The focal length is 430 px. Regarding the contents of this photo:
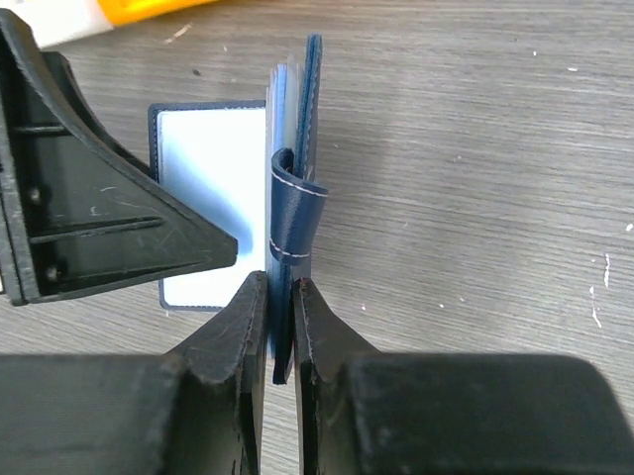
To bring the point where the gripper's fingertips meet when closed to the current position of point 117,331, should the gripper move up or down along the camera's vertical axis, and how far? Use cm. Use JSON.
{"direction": "down", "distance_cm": 5.1}

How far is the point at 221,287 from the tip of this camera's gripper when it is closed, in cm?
6.6

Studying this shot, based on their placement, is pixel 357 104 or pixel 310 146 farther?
pixel 357 104

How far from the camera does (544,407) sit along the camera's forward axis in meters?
0.033

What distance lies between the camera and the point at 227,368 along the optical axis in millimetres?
71

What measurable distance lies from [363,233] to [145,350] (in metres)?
0.174

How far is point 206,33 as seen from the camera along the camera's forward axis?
11.85 inches

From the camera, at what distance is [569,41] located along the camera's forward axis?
0.246 metres

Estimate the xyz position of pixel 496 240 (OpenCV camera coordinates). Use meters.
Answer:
(0.101, 0.002, 0.248)

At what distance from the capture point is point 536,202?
0.244 m

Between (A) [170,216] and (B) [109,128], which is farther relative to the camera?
(B) [109,128]

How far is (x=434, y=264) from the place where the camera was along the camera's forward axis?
0.835 feet

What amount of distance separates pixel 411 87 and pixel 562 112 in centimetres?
8.4

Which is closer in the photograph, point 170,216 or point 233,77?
point 170,216

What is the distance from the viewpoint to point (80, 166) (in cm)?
15.5

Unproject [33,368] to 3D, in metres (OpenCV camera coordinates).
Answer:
(-0.023, 0.010, 0.032)

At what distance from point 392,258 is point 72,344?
245mm

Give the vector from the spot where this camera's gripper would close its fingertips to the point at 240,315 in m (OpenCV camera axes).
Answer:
(-0.006, 0.002, -0.045)

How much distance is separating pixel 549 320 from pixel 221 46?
0.887 ft

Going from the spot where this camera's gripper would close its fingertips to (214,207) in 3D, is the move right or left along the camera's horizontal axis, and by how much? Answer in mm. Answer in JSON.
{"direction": "left", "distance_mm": 36}

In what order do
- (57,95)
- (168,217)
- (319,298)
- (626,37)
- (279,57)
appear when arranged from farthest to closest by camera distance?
(279,57) > (626,37) > (168,217) > (57,95) > (319,298)

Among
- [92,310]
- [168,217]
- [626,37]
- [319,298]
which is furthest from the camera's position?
[92,310]

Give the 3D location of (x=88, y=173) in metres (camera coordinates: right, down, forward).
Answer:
(-0.087, -0.024, 0.157)

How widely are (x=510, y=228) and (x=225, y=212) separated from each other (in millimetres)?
159

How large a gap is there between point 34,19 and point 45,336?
0.768ft

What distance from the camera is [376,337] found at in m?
0.259

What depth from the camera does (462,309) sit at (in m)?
0.249
